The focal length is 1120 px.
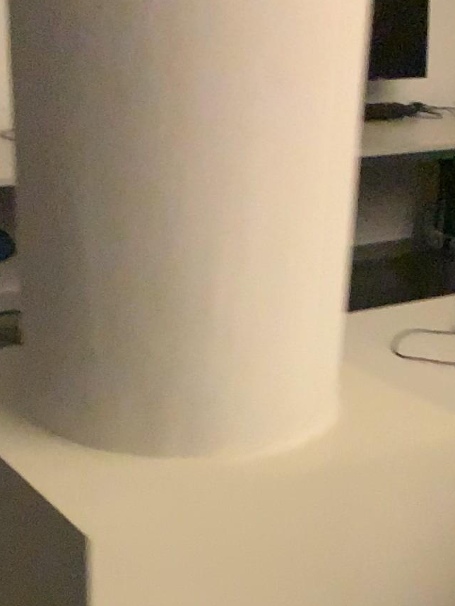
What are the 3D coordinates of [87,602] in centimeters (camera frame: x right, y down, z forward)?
(-12, 26, 95)

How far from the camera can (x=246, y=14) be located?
3.13ft

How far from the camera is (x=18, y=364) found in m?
1.20

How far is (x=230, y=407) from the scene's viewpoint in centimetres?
106

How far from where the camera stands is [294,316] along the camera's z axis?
1.07 meters

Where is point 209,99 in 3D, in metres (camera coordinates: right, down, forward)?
(-0.01, -0.17, 0.97)

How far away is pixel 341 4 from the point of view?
3.26ft

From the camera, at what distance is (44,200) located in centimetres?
106

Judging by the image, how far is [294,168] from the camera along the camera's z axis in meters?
1.02

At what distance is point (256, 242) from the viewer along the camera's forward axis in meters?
1.02

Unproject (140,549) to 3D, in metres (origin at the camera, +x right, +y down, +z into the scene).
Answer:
(-0.08, 0.21, 0.96)

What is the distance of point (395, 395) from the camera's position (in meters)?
1.24
